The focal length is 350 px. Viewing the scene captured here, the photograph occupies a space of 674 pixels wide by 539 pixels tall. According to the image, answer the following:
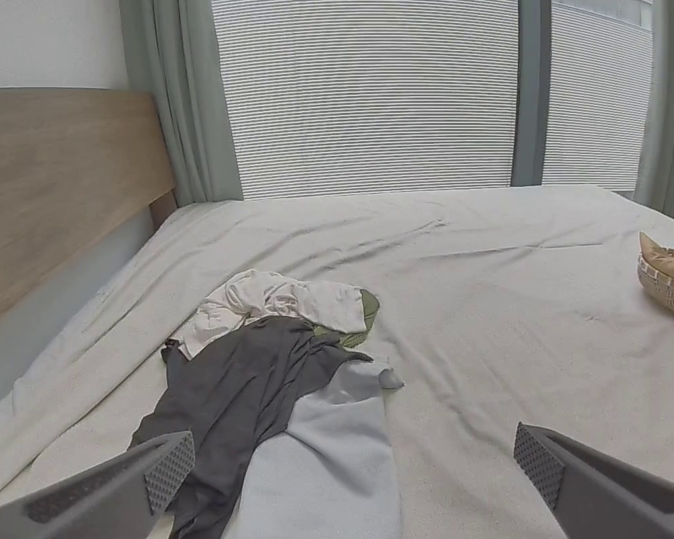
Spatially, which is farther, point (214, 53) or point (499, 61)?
point (499, 61)

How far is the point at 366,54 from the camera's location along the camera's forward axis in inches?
51.28

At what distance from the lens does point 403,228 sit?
3.265 feet

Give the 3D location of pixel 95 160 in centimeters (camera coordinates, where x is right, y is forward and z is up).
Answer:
(-65.0, 80.0, 28.8)

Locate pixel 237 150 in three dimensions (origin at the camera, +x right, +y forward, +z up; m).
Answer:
(-0.427, 1.418, 0.507)

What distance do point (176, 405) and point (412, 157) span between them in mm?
1400

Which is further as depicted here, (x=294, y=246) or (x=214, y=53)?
(x=214, y=53)

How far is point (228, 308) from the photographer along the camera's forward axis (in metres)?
0.567

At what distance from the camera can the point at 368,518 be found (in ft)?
0.939

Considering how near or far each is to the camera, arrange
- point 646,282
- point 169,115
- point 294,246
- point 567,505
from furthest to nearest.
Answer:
point 169,115 > point 294,246 > point 646,282 > point 567,505

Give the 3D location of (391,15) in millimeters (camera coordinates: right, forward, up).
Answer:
(224, 1240, 1062)

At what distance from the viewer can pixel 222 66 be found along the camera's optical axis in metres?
1.277

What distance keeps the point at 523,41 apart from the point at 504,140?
48.0cm

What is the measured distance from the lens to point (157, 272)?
0.801 meters

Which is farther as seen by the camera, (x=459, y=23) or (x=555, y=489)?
(x=459, y=23)

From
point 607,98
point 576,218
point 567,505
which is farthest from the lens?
point 607,98

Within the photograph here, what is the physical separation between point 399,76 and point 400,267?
100.7 cm

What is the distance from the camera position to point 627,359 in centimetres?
44.4

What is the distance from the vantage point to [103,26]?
0.899m

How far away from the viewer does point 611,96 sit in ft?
4.326

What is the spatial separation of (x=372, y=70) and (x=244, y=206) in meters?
0.779

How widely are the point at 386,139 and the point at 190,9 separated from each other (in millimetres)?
942

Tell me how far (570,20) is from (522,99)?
45.1 centimetres
